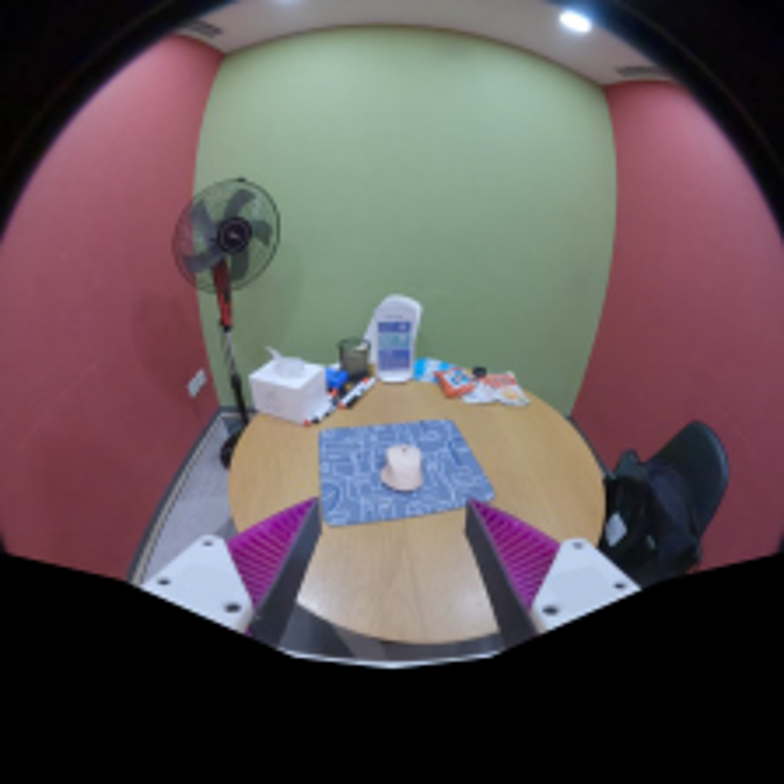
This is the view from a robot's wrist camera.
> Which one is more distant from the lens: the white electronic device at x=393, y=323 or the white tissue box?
the white electronic device
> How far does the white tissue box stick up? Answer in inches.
3.8 inches
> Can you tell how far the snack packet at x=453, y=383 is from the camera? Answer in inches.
31.8 inches
